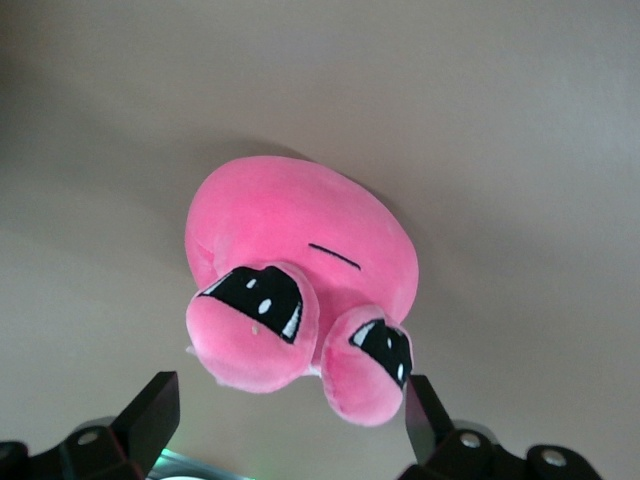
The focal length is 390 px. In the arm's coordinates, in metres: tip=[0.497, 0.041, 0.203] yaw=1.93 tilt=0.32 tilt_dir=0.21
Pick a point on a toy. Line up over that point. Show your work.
Toy: pixel (300, 290)
Where the gripper would land: (298, 369)
Offset right in the picture: about -0.001 m
Offset up in the picture: about 0.023 m
Picture right, in the arm's axes = (cos(yaw), sin(yaw)) = (cos(1.93), sin(1.93)) = (-0.352, 0.936)
Picture up, in the arm's axes = (-sin(yaw), cos(yaw)) = (-0.936, -0.352)
Move = offset right * picture right + offset up * picture up = -0.001 * (-0.352, 0.936) + 0.023 * (-0.936, -0.352) = (-0.021, -0.009) m
New position = tip + move = (0.497, 0.041) + (-0.021, -0.009) = (0.476, 0.032) m
Distance to move = sqrt((-0.021)^2 + (-0.009)^2) = 0.023 m
Lined up before moving (within 0.02 m)? 0.023 >= 0.02, so no
